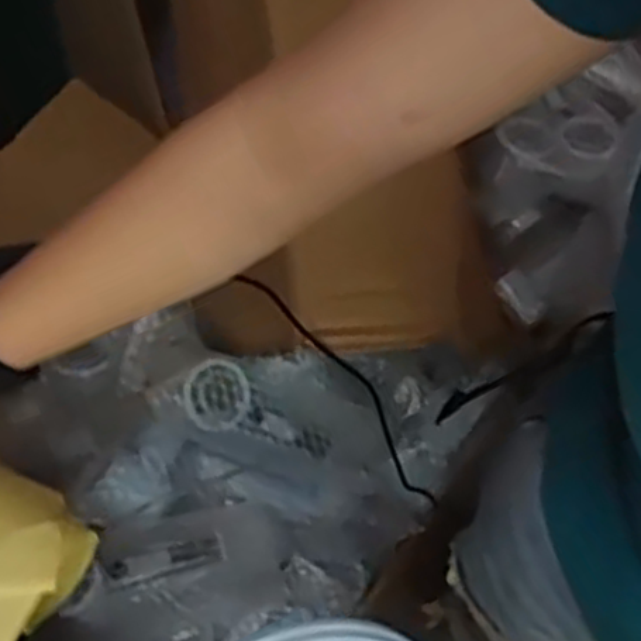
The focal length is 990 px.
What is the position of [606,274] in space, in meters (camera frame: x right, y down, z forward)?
(0.276, -0.045, 0.958)

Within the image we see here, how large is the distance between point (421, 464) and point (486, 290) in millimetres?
211

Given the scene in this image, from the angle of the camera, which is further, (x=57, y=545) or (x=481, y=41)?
(x=57, y=545)

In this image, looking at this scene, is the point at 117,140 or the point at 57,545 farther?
the point at 117,140

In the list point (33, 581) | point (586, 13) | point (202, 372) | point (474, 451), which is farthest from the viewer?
point (474, 451)

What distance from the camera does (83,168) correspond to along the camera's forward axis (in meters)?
1.02

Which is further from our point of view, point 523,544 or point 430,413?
point 430,413

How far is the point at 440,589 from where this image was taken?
0.86 metres

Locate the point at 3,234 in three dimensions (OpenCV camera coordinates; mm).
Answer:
(-323, -87, 1002)

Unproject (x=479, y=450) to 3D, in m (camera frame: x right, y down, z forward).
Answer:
(0.138, 0.112, 0.856)

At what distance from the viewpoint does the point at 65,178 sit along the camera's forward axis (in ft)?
3.33

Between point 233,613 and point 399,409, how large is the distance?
0.788 ft

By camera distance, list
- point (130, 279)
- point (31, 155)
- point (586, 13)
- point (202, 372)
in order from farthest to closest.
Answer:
1. point (31, 155)
2. point (202, 372)
3. point (130, 279)
4. point (586, 13)

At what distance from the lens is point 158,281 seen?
0.43 metres

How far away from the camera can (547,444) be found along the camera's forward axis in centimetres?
49.4

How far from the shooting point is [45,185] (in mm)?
1005

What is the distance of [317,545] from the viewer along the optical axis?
32.12 inches

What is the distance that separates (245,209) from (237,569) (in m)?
0.46

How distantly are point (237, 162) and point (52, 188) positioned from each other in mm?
681

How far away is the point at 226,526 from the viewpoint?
31.12 inches

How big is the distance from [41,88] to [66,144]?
86 mm

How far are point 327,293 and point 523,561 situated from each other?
235 millimetres

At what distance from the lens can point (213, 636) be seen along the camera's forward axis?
774 mm
